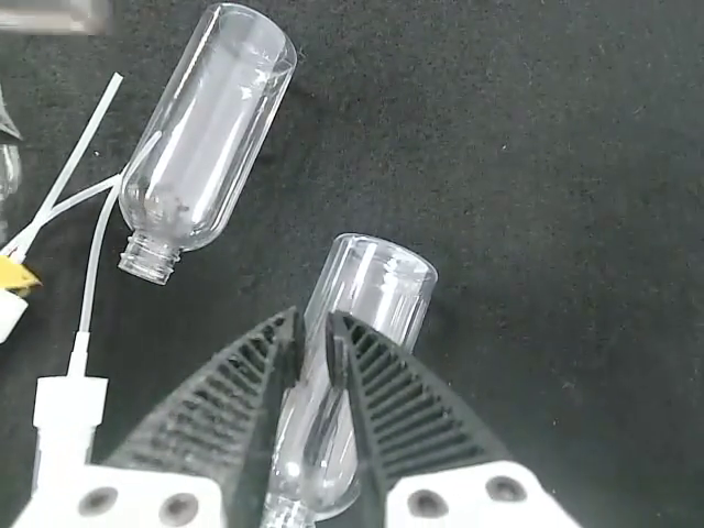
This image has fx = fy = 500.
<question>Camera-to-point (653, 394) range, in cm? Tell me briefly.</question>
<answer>I'd say 19.7 cm.</answer>
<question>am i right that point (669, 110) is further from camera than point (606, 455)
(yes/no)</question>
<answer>yes</answer>
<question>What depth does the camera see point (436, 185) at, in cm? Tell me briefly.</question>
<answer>Its depth is about 21.7 cm.</answer>
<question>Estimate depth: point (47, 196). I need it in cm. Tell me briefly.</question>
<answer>It's roughly 21.2 cm from the lens.</answer>
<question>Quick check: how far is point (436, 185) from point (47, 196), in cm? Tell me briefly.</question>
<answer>Looks like 16.5 cm.</answer>
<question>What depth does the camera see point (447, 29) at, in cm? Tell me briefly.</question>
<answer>Estimated at 23.8 cm.</answer>
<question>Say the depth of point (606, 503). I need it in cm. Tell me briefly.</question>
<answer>That's 18.6 cm.</answer>
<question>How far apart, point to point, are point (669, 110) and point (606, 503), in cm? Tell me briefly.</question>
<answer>Best guess: 17.3 cm.</answer>
